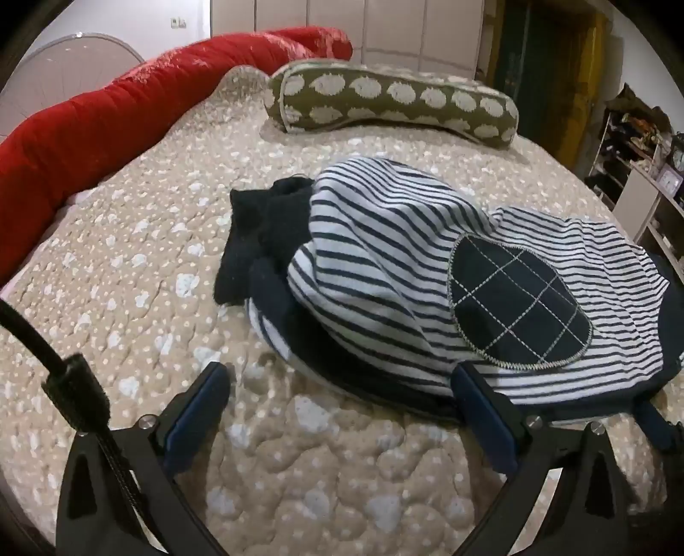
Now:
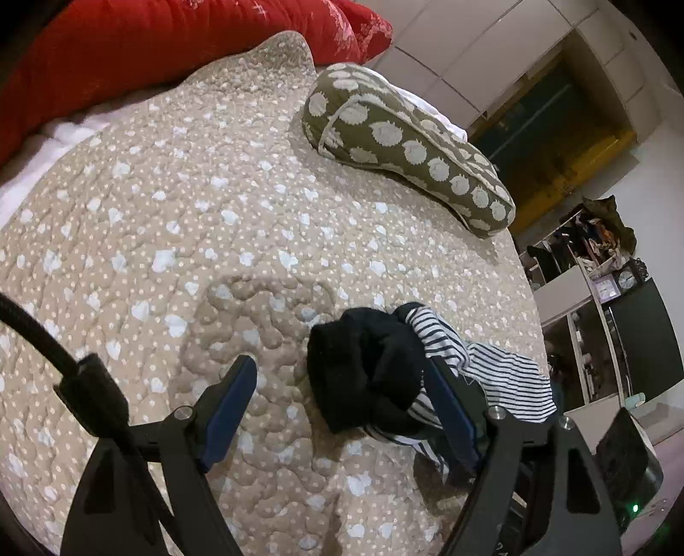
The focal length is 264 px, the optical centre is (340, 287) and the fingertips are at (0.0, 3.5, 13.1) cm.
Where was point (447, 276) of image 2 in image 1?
[455, 173]
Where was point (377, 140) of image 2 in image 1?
[323, 93]
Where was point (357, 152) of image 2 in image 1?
[317, 114]
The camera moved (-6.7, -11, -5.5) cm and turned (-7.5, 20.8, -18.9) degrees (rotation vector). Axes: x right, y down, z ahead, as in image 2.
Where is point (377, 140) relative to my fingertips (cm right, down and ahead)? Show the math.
Match in image 1: (323, 93)
Lens distortion: too large to triangulate
Depth by eye ≈ 28.0 cm
Right of the camera ≈ 4.5 cm
Down from the camera ≈ -17.8 cm
Offset = (right, down, depth) - fingertips = (4.5, -17.8, 28.0) - (0.0, 3.5, 13.1) = (4.5, -21.3, 14.9) cm
Would the fingertips close on that exact spot? no
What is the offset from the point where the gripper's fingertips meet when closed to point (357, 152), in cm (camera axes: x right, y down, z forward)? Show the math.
Match in image 1: (317, 114)
Lens distortion: too large to triangulate
Depth by eye ≈ 30.3 cm
Right of the camera ≈ 2.2 cm
Down from the camera ≈ -17.1 cm
Offset = (right, down, depth) - fingertips = (2.2, -17.1, 30.3) - (0.0, 3.5, 13.1) = (2.2, -20.6, 17.2) cm
Would the fingertips close on that exact spot? no
